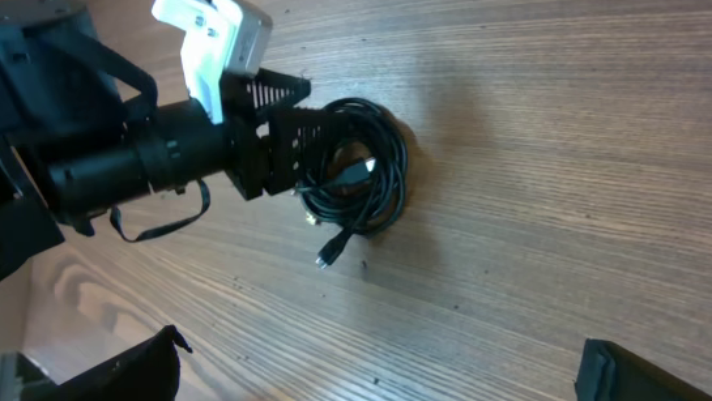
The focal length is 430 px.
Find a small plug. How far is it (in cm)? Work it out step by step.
Position in the image: (329, 252)
Endpoints: (318, 264), (350, 232)
Span in pixels = √((350 − 318)² + (264 − 232)²) = 45 px
Real span ≈ 4.2 cm
Distance = focal length × real span ÷ span in pixels = 430 × 4.2 ÷ 45 = 40.1 cm
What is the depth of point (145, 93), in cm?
25.8
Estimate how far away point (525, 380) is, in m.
0.307
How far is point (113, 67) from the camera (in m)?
0.234
